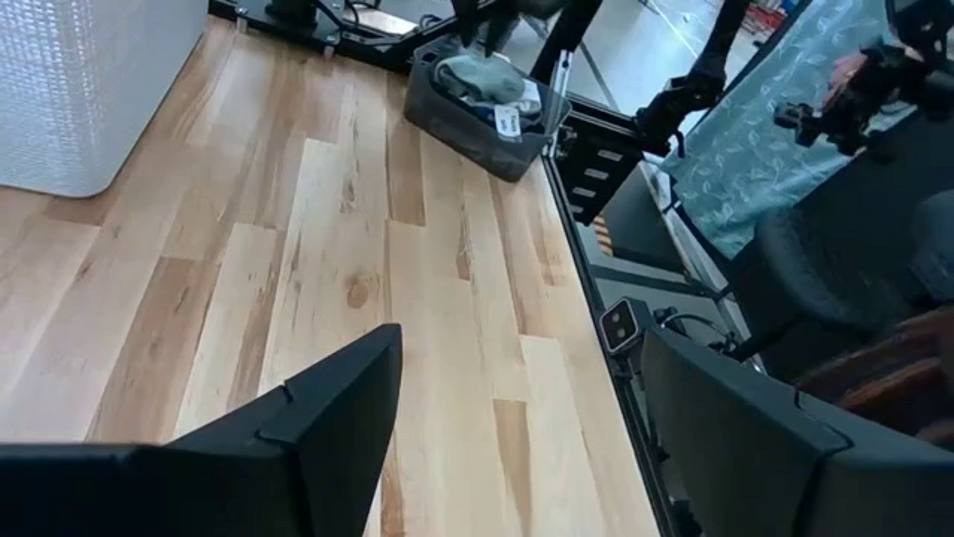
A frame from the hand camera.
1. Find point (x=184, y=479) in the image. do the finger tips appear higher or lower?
higher
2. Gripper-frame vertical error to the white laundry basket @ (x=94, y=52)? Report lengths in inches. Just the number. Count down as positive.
-3.3
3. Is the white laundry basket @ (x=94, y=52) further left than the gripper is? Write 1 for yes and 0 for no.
1
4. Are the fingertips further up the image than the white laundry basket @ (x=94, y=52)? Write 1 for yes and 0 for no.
0
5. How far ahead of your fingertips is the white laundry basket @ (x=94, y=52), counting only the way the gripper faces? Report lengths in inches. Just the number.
9.3
